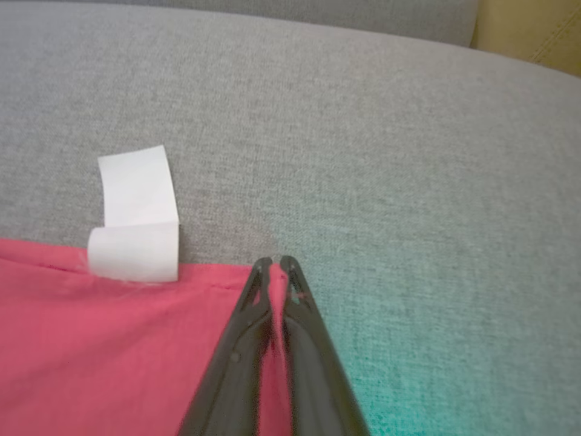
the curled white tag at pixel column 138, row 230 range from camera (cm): 9.9
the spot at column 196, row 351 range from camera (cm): 8.7
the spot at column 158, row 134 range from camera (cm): 12.6
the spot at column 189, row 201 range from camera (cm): 11.2
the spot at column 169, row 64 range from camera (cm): 14.9
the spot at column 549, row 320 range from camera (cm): 11.4
